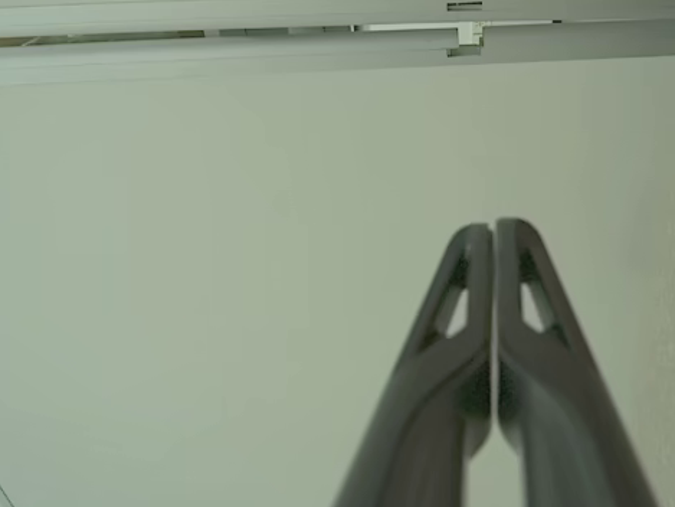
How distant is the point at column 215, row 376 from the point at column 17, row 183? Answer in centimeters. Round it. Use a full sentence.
From the point at column 17, row 183 to the point at column 215, row 376 it is 37 centimeters.
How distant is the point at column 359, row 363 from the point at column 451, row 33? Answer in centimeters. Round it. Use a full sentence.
From the point at column 451, row 33 to the point at column 359, row 363 it is 50 centimeters.
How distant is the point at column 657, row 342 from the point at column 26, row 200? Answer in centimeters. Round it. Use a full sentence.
From the point at column 26, row 200 to the point at column 657, row 342 it is 73 centimeters.
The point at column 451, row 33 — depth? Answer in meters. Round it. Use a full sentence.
Along the camera's viewing axis, the point at column 451, row 33 is 0.71 meters out.
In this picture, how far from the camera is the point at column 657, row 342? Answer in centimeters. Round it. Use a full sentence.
Seen from the camera, the point at column 657, row 342 lies at a depth of 43 centimeters.
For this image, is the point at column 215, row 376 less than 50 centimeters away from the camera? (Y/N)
N
